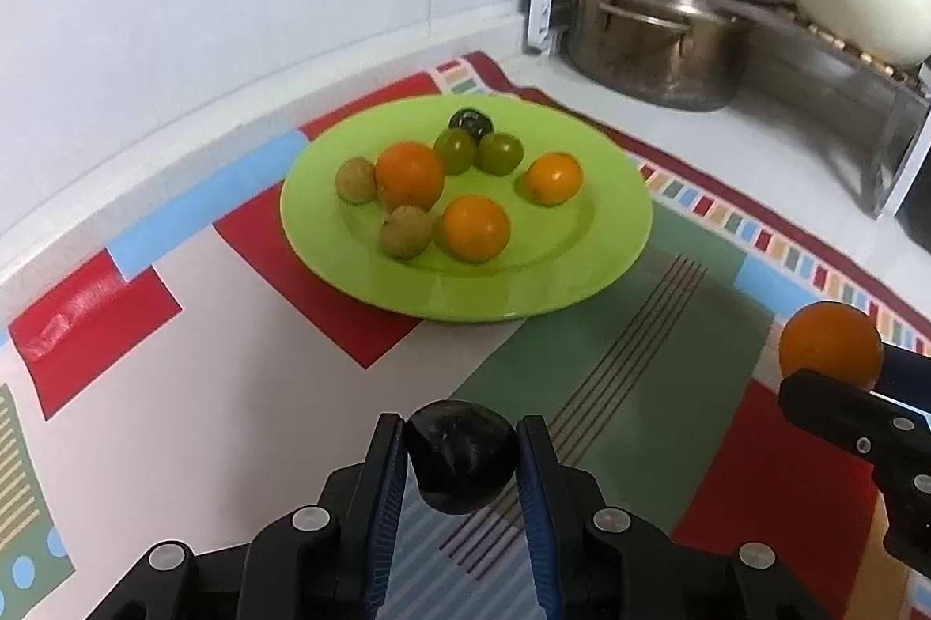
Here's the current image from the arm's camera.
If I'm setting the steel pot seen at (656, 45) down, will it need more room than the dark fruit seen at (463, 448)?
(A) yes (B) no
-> A
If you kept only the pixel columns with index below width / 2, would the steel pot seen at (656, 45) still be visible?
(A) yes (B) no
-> B
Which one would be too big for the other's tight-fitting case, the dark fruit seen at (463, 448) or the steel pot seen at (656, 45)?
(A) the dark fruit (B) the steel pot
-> B
